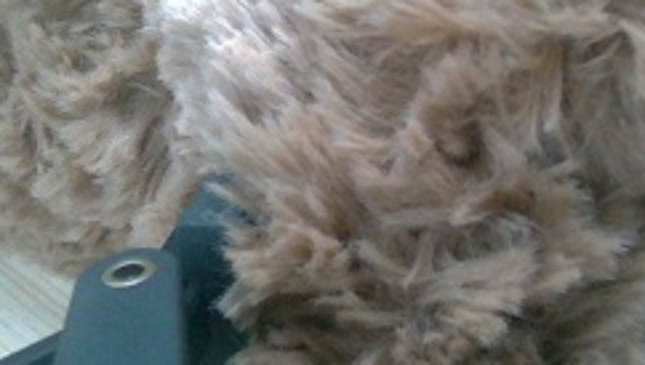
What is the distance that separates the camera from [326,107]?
2.91 inches

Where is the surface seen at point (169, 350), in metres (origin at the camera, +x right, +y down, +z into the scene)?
(-0.015, 0.017, 0.062)

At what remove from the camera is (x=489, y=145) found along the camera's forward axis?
0.067 metres

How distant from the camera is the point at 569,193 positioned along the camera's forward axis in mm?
65

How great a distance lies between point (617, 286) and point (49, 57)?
0.351 feet

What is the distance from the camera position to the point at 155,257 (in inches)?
3.01

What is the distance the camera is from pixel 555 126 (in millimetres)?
65

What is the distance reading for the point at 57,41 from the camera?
0.378 feet

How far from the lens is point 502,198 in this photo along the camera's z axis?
0.067m

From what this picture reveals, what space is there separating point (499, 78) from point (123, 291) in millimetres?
50

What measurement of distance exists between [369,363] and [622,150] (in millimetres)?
39

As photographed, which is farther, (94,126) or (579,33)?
(94,126)

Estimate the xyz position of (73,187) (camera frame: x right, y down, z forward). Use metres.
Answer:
(-0.048, 0.001, 0.119)

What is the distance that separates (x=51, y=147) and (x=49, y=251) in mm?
26

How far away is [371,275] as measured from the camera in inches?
2.81

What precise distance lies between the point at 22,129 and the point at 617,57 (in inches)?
4.32

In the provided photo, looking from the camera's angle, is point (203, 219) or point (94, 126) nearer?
point (203, 219)

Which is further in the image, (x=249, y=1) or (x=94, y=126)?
(x=94, y=126)

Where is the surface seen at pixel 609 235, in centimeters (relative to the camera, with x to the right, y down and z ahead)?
(3.3, 0.6, 6.5)

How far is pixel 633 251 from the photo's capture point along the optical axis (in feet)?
0.215
